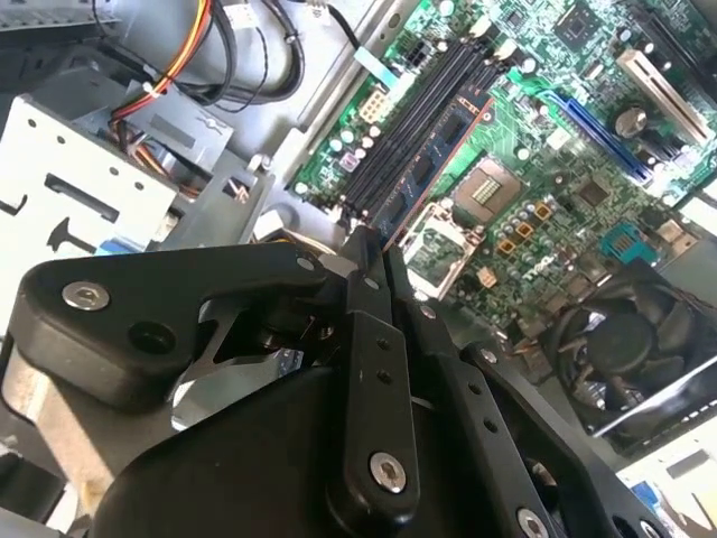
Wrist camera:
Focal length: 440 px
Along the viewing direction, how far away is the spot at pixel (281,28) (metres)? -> 0.284 metres
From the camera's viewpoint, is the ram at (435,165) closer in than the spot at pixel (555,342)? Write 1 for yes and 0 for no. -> 1
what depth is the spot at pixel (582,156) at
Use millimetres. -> 317 millimetres
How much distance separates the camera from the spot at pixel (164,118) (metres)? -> 0.258 metres
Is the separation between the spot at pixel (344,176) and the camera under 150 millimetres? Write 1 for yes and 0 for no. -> 0
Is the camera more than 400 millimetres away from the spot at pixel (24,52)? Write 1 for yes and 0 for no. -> 0
